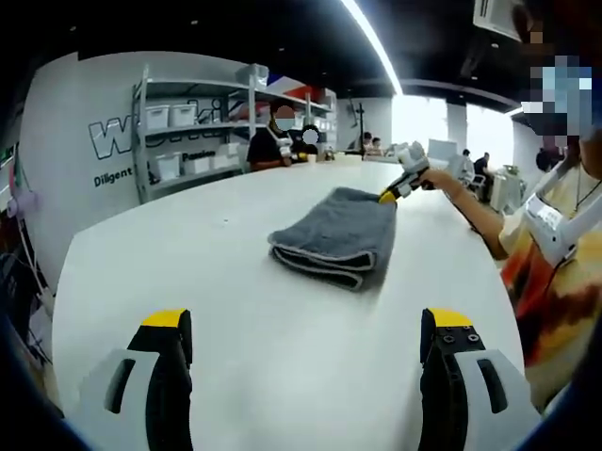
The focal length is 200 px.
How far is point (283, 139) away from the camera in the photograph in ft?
5.084

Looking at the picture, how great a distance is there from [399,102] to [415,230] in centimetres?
636.3

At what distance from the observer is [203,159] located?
6.864ft

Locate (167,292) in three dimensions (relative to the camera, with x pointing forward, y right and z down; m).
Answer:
(0.225, -0.190, 0.095)

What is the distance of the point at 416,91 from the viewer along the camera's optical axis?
4114 millimetres

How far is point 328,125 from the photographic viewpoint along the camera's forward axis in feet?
15.712

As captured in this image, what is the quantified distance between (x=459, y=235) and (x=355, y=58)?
4.449 meters

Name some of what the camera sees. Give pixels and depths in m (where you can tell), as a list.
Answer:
- grey towel (337,236)
- white table (189,281): 0.254 m

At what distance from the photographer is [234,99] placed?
8.818 ft

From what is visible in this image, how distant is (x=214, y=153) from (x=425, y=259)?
3.099 meters

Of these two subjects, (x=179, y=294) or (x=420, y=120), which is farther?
(x=420, y=120)

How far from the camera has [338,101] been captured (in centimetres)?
552.6

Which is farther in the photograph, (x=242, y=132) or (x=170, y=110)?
(x=242, y=132)

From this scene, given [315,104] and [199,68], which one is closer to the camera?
[199,68]

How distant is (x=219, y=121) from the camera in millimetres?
2662

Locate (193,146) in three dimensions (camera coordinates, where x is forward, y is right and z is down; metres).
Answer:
(2.393, -1.536, -1.122)

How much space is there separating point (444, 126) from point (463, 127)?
2.025 ft

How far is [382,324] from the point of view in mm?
180
